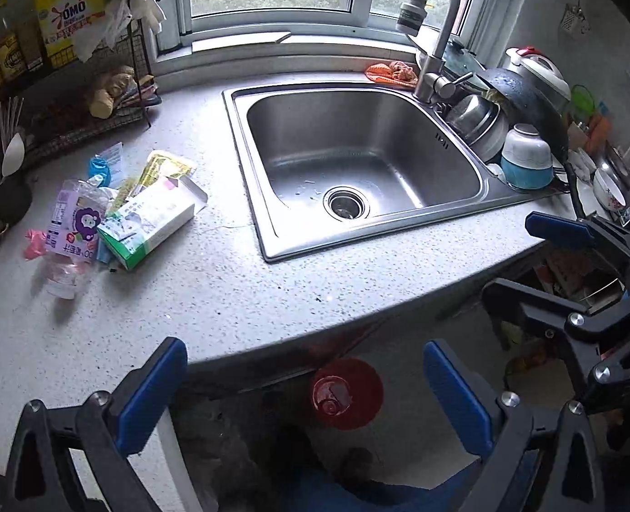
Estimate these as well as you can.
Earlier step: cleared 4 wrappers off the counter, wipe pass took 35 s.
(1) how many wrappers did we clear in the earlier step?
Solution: 4 wrappers
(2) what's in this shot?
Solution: A kitchen counter with a metal sink under a window, some packaging piled on the left, stacked dishes on the right, and black gripper jaws with blue pads in the foreground.
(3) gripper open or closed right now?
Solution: The gripper in the foreground is open.
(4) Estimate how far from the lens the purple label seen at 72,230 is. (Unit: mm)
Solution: I'd say 206 mm.
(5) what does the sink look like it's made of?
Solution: Stainless steel
